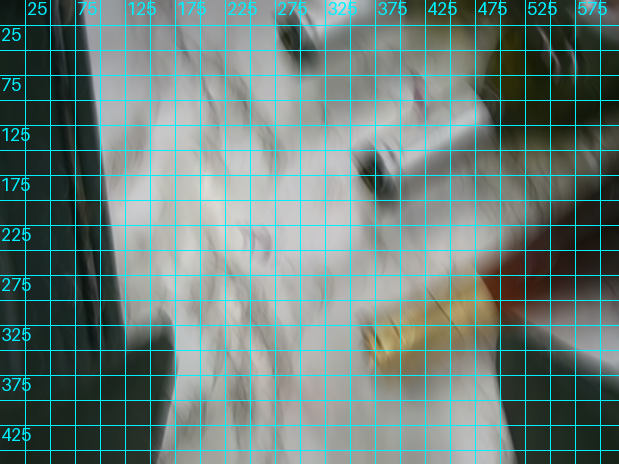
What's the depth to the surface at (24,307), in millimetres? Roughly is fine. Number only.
347
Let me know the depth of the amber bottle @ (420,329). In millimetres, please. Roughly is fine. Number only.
251
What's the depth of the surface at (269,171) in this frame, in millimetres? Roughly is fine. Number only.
345
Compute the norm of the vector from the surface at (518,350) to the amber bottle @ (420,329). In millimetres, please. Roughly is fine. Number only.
133
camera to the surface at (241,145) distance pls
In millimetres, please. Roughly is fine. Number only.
355
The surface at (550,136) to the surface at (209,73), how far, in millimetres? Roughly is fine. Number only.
223
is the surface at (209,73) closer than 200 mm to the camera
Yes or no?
No.
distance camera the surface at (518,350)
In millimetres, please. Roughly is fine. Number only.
120
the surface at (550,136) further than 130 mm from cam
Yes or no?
Yes.
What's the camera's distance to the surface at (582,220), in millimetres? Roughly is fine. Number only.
243
